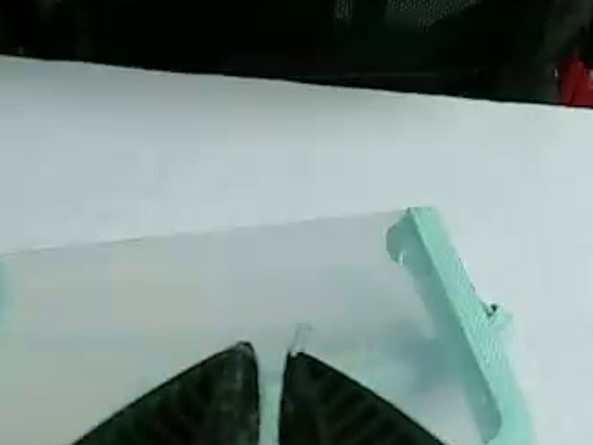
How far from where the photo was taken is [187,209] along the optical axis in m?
0.374

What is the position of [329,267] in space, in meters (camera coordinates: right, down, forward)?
(0.014, 0.019, 0.346)

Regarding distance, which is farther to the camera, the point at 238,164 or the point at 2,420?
the point at 238,164

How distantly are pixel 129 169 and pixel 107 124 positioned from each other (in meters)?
0.044

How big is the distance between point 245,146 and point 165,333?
5.48 inches

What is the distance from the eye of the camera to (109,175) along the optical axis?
391 millimetres

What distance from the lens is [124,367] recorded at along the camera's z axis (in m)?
0.294

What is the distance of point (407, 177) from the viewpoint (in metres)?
0.407

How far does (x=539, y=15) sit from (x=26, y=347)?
0.476 meters

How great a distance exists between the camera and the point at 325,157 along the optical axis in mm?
418

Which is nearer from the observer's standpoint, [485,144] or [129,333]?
[129,333]

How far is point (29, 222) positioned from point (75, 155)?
0.056 meters

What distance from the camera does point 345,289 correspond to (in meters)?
0.335

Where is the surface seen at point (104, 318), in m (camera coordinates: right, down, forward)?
(-0.074, 0.037, 0.314)

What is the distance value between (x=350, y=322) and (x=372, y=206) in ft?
0.277

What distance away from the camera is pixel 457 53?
661mm

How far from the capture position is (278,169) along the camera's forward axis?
40.5 cm

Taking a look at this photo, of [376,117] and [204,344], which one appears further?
[376,117]

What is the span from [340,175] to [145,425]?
0.980 feet

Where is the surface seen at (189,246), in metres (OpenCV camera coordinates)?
(-0.046, 0.010, 0.353)

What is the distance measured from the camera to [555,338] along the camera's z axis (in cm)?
32.6
